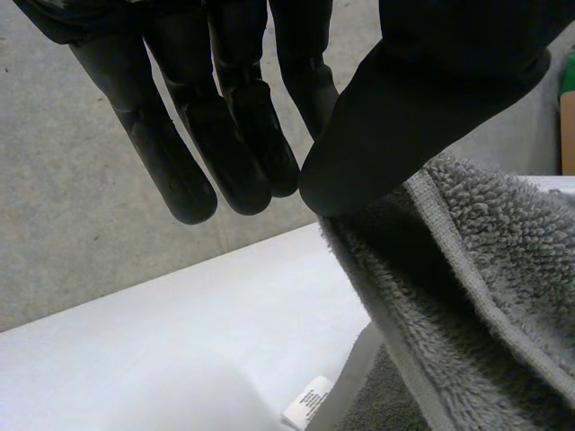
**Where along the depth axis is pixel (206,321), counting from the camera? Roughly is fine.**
42 centimetres.

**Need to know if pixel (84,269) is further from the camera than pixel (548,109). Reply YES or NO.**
NO.

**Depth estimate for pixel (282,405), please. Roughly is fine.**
26 centimetres.

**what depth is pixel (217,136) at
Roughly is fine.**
12 centimetres.

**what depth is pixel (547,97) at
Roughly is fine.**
116 centimetres.

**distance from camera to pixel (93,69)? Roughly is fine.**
10 centimetres.

